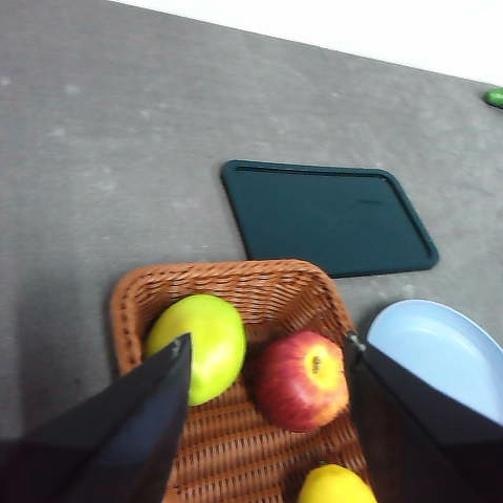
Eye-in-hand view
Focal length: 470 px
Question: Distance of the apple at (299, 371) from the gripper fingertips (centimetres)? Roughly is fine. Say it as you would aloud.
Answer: twenty-two centimetres

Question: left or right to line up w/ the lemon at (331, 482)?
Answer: right

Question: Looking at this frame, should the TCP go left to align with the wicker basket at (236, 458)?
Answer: yes

